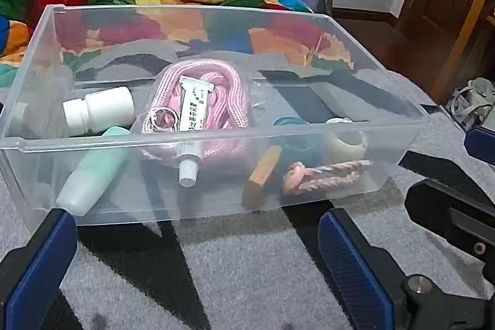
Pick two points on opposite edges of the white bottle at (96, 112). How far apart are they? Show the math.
Physical span: about 4.9 cm
Edges: (65, 120), (133, 104)
Span in the image = sqrt((133 - 65)^2 + (120 - 104)^2) = 70 px
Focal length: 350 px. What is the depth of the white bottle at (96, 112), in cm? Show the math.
Depth = focal length * physical span / span in the image = 350 * 4.9 / 70 = 24.5 cm
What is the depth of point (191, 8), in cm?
27.2
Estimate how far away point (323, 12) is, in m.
1.69
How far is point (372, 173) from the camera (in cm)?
21.6
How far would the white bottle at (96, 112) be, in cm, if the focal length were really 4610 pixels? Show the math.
Depth = focal length * physical span / span in the image = 4610 * 4.9 / 70 = 322.7 cm
